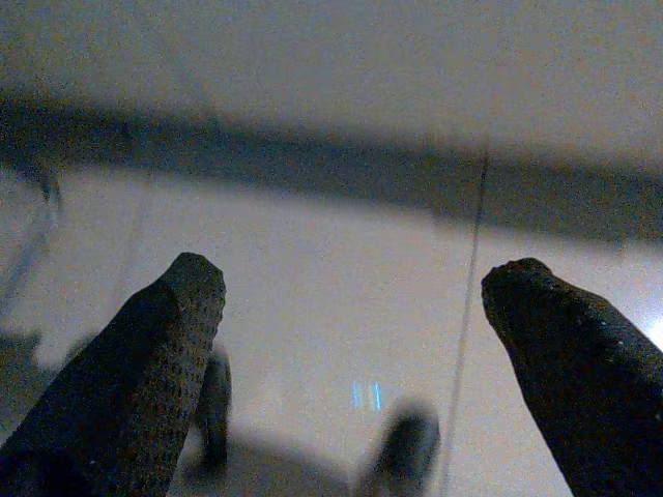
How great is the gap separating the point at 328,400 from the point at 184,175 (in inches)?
19.08

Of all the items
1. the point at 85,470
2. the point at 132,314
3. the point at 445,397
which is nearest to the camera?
the point at 85,470

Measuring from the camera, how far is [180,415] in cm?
7.6

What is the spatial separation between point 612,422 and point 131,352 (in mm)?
75

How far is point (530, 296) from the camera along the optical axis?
8.4 cm

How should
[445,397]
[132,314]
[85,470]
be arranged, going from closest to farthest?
[85,470]
[132,314]
[445,397]

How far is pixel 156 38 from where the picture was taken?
1.737 feet

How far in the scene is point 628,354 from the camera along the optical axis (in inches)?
2.47

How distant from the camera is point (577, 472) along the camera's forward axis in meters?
0.07

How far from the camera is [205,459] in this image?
0.60 meters

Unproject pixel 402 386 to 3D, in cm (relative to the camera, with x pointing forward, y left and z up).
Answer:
(60.8, -10.7, -21.3)

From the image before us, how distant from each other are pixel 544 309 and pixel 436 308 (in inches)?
22.10

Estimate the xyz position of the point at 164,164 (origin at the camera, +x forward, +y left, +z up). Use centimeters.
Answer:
(80.2, 32.0, 15.0)

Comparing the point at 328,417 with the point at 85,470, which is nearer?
the point at 85,470

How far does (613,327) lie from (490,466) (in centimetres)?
60.9

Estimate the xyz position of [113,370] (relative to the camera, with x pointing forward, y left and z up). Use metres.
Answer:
(0.062, 0.032, -0.019)

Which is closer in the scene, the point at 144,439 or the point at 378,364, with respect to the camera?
the point at 144,439

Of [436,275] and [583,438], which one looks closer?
[583,438]

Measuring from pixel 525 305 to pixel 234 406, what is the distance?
2.115 ft

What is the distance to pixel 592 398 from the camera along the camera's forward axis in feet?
0.22

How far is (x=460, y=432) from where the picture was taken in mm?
583

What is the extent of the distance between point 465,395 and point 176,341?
1.962ft

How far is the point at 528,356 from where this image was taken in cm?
8.5
